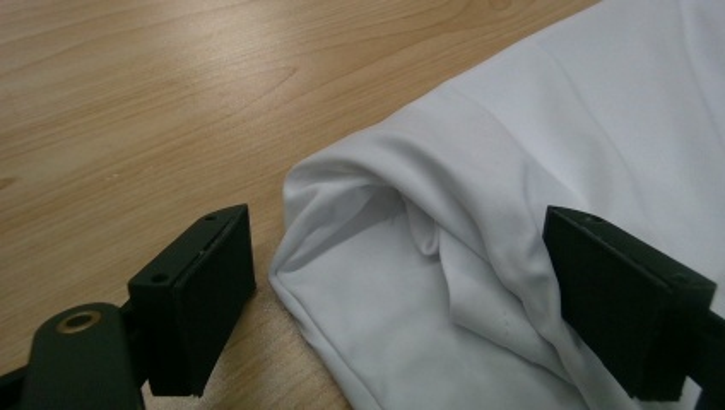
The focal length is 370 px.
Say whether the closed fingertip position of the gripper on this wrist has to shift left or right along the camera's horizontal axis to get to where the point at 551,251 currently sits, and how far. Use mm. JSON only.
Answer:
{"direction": "right", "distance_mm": 34}

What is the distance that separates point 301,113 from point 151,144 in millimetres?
51

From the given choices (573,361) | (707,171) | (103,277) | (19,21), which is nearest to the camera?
(573,361)

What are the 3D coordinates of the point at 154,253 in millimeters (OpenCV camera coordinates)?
(-59, 14, 104)

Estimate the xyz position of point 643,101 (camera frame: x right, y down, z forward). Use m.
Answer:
(0.110, -0.041, 0.144)

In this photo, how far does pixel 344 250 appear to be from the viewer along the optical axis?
0.106 meters

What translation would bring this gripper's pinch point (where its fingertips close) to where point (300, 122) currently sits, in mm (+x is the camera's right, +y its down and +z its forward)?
(-32, -37, 17)

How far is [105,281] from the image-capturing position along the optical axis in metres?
0.100

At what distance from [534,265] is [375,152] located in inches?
1.77

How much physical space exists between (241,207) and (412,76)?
9.1 cm

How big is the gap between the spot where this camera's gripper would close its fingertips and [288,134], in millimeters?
50

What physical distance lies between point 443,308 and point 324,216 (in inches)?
1.59

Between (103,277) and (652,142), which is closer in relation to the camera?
(103,277)

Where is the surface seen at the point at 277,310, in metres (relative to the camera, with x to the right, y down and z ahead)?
(-0.022, 0.028, 0.098)

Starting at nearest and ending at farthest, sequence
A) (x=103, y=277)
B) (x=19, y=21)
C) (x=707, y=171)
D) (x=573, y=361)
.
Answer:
(x=573, y=361) < (x=103, y=277) < (x=707, y=171) < (x=19, y=21)

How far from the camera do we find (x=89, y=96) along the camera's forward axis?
132 millimetres

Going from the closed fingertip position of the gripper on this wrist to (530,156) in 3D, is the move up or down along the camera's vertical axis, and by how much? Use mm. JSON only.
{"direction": "up", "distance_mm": 22}

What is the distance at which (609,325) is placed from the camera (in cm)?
6.9

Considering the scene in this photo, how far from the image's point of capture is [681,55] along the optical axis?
0.160m

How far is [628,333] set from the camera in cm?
6.5

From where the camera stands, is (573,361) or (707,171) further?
(707,171)

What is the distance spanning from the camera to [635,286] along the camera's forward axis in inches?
2.50

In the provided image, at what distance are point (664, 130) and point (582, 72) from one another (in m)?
0.037

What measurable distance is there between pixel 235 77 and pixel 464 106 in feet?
0.285

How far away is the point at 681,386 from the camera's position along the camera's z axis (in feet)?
0.204

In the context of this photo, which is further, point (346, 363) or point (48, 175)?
point (48, 175)

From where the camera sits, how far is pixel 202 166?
11.9 cm
